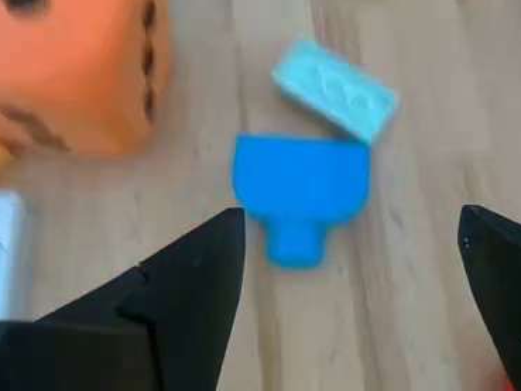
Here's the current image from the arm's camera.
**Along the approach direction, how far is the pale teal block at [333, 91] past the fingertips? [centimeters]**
14.5 centimeters

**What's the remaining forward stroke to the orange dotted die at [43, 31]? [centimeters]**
7.7 centimeters

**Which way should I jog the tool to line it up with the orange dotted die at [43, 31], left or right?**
Left

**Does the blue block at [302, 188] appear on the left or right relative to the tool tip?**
Left

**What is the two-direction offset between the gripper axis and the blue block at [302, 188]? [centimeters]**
Left 1.2 centimeters, down 3.6 centimeters

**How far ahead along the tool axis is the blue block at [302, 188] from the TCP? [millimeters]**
92 millimeters

